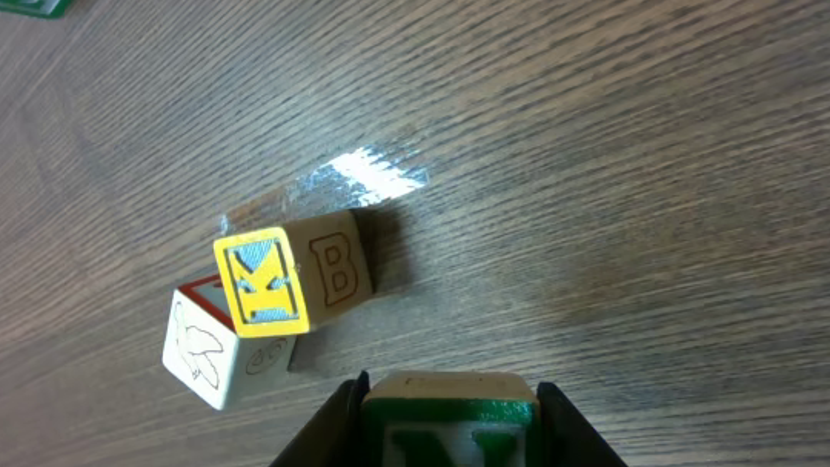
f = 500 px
Prompt: In a list sorted by decreasing x-coordinate, would an object exactly at the image centre come before or after the white cube near (x=228, y=364)?
Response: Before.

Prompt: Turn the image a quarter turn counterclockwise. Which of the white cube near (x=228, y=364) or the pale wooden cube near (x=292, y=264) would then be further left?
Response: The pale wooden cube.

Prompt: In a list sorted by decreasing x-coordinate, would an object exactly at the image centre come after or before the white cube near (x=228, y=364)?
Response: Before.

